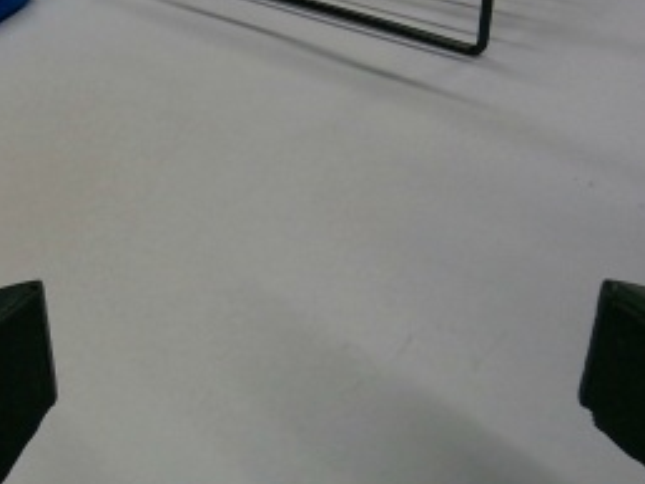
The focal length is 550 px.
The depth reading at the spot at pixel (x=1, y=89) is 273 millimetres.
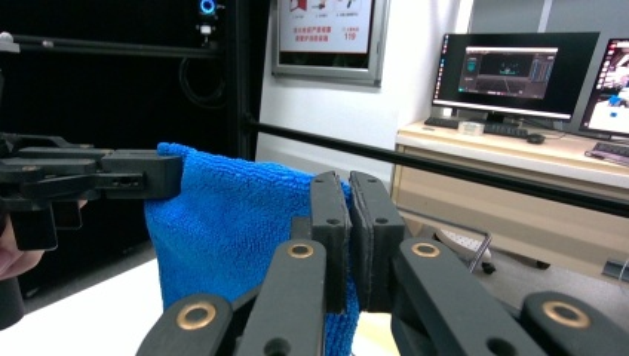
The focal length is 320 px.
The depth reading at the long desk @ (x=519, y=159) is 1134 millimetres.
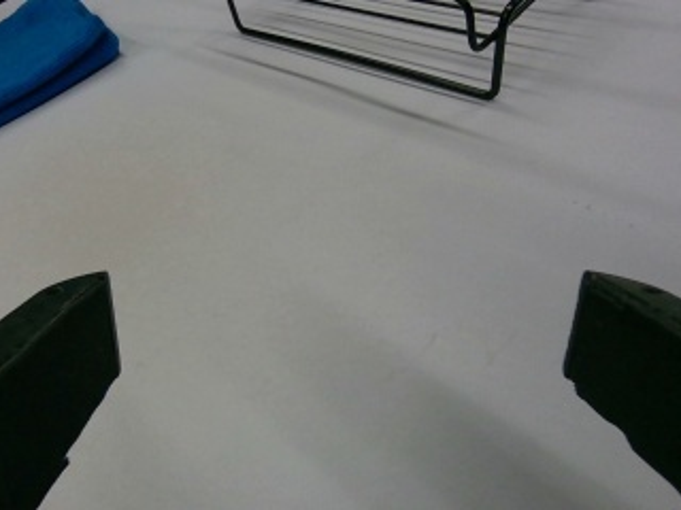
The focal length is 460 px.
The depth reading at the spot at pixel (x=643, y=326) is 77 millimetres.
